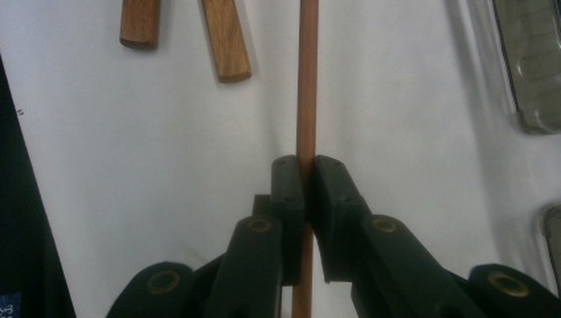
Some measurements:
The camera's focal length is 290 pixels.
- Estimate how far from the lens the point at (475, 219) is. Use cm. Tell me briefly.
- In camera coordinates, the point at (475, 219) has a depth of 14.9 centimeters.
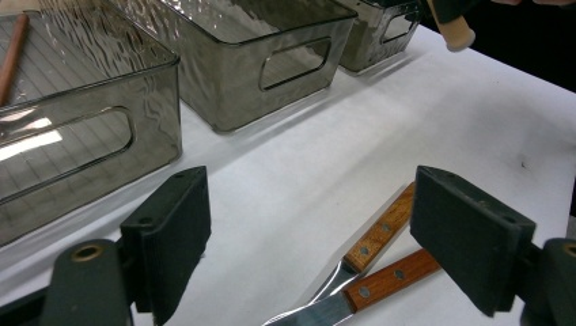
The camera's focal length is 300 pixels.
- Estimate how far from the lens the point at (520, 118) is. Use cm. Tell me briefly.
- In camera coordinates, the point at (520, 118) has a depth of 35.8 centimeters.
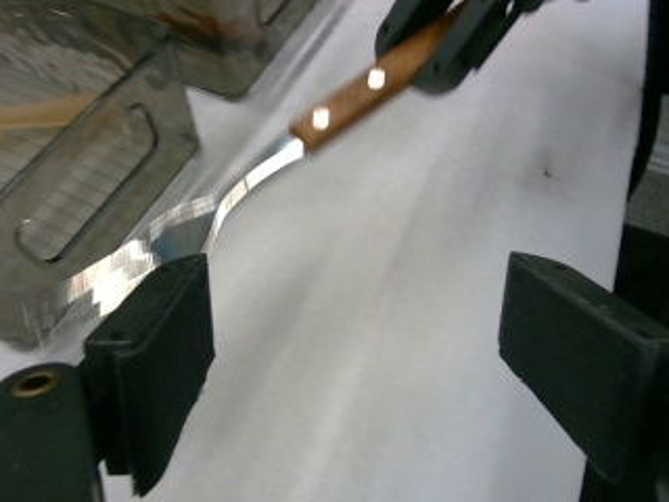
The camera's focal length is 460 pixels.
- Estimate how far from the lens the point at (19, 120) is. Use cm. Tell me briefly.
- In camera coordinates, the point at (19, 120) has a depth of 25.9 centimeters.
